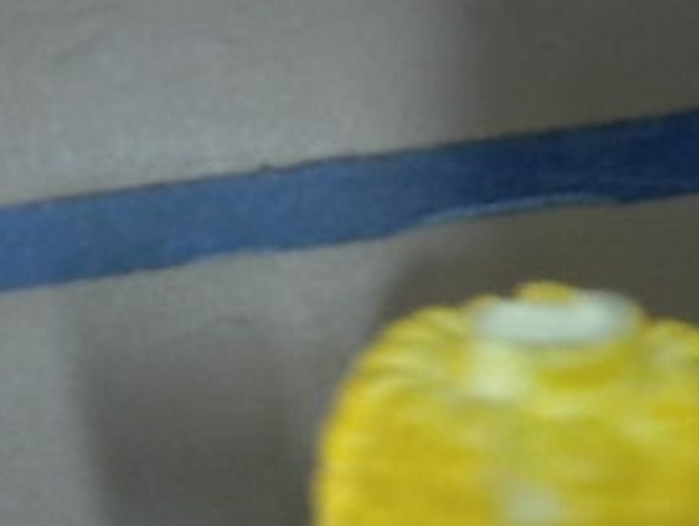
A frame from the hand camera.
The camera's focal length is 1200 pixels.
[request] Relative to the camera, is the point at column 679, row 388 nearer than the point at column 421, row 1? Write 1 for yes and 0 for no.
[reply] 1
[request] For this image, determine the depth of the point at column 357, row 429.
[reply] The z-distance from the camera to the point at column 357, row 429 is 4.7 inches.
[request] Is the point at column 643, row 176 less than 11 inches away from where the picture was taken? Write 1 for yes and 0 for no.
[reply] 1
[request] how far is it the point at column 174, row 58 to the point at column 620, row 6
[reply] A string stretched from the point at column 174, row 58 to the point at column 620, row 6 would measure 2.0 inches.
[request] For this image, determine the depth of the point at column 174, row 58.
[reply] The point at column 174, row 58 appears at a camera distance of 5.4 inches.
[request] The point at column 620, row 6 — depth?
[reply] Along the camera's viewing axis, the point at column 620, row 6 is 5.3 inches out.
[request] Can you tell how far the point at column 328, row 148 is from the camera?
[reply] The camera is separated from the point at column 328, row 148 by 5.5 inches.
